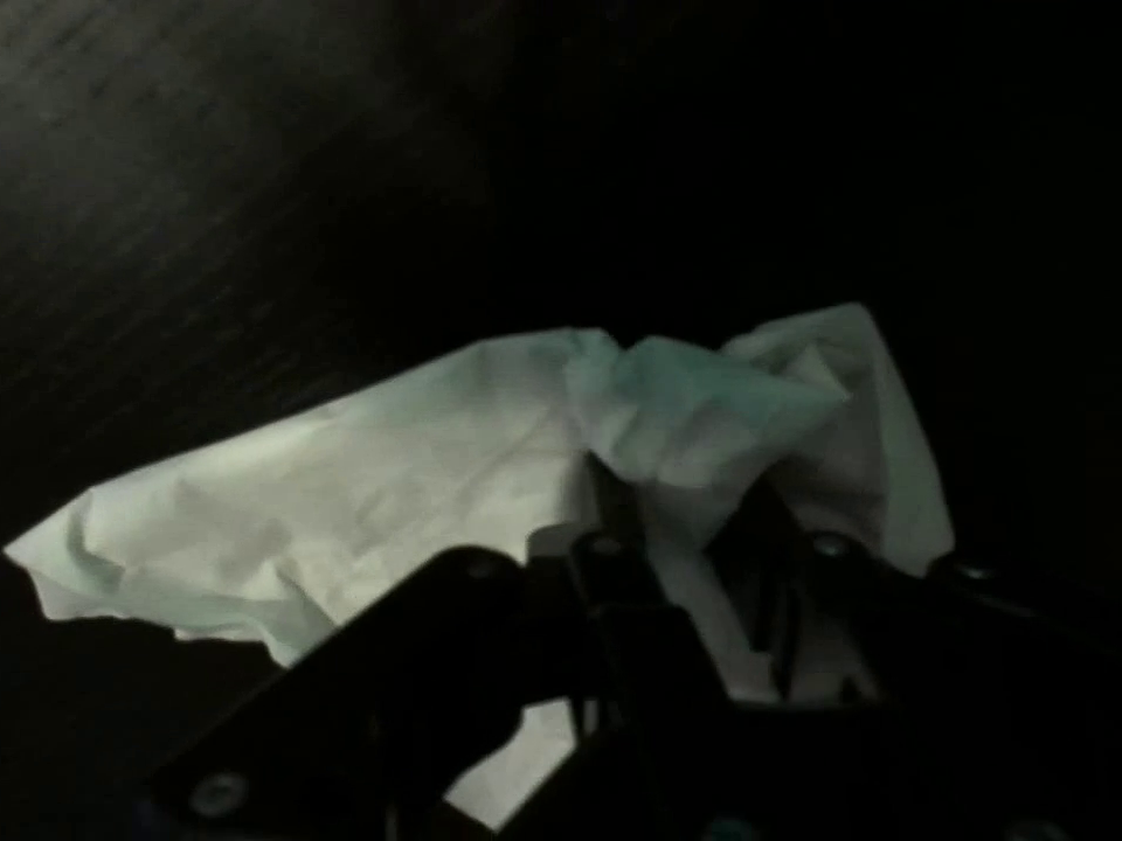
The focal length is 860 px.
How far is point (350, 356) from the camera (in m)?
0.16
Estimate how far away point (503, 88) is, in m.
0.14
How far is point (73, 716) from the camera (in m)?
0.19
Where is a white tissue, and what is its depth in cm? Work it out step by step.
Location: (243, 541)
Opposite edges: (9, 554), (918, 426)
Span in the image = √((918 - 9)² + (554 - 426)²) = 918 px
True span ≈ 17.2 cm
Distance = focal length × true span / span in the image = 860 × 17.2 / 918 = 16.1 cm
